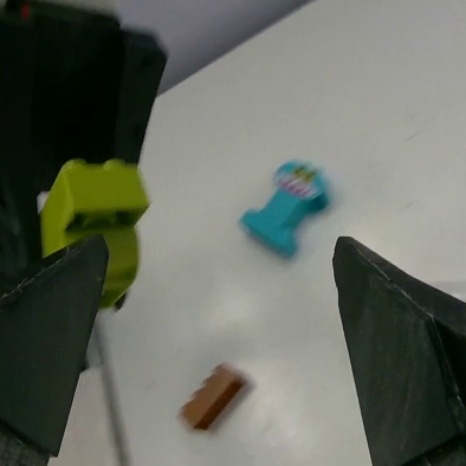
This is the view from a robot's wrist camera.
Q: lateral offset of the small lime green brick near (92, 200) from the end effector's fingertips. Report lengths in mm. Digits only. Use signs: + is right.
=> -49
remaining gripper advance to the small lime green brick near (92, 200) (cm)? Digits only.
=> 2.6
